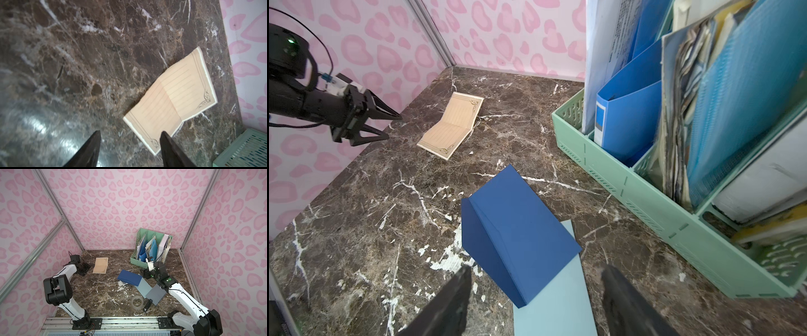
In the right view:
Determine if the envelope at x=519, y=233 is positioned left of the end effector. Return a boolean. true
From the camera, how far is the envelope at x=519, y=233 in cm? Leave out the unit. 33.0
